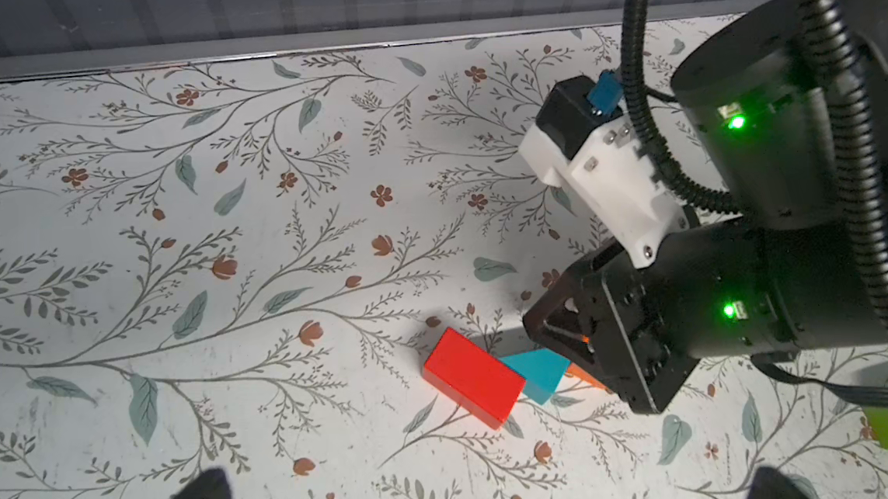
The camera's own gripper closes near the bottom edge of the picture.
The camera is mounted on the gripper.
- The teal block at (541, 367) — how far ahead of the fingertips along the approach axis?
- It's 18.4 cm.
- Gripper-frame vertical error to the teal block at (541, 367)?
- Move the gripper 14.8 cm down.
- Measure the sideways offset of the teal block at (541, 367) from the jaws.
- Maybe 3.4 cm right.
